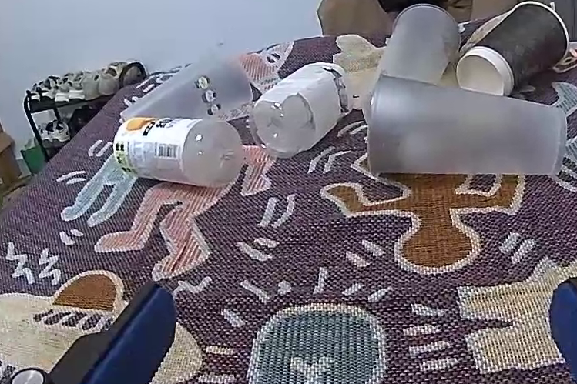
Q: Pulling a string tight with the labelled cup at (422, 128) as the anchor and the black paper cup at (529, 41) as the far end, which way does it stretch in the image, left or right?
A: right
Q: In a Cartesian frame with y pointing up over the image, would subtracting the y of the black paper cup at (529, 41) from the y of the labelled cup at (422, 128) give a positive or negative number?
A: negative
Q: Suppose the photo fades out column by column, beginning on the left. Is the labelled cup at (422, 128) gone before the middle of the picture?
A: no
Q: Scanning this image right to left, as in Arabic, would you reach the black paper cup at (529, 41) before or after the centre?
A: before
